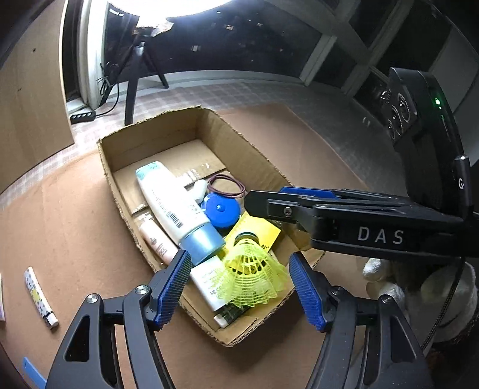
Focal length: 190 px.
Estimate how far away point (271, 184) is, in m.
0.229
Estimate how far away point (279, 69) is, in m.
0.628
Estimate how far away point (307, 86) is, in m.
0.756
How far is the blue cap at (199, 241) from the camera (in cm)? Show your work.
Physical size ≈ 3.2 cm
Opposite edges: (192, 231), (211, 256)
Size in the image = √((211 - 192)² + (256 - 231)²) = 31 px
Depth = focal length × physical size / size in the image = 190 × 3.2 / 31 = 19.6 cm
